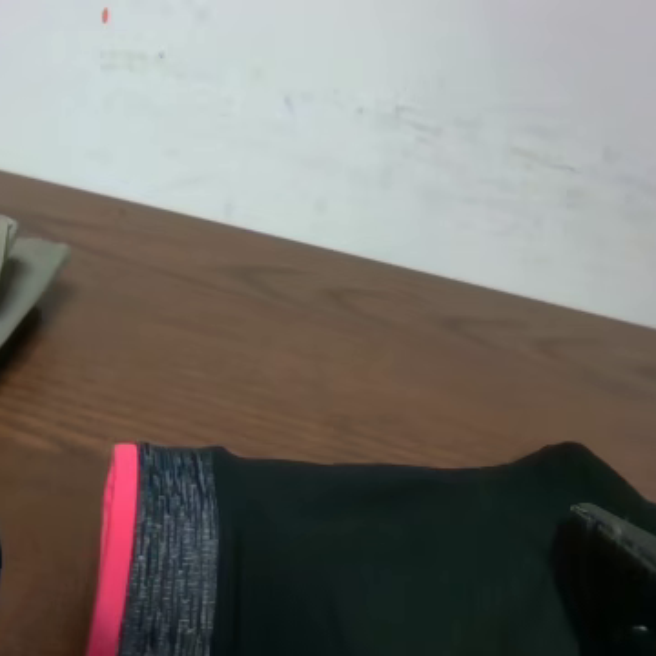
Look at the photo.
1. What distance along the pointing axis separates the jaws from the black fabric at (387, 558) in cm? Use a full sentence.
Along where the gripper points, the separation between its tips and the black fabric at (387, 558) is 13.2cm.
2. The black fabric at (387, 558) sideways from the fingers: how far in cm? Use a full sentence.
The arm's lateral step to align the jaws with the black fabric at (387, 558) is 5.1cm right.
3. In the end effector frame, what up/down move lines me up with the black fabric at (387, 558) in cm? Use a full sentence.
In the wrist camera image, the vertical offset of the black fabric at (387, 558) from the gripper's pointing line is 14.7cm down.
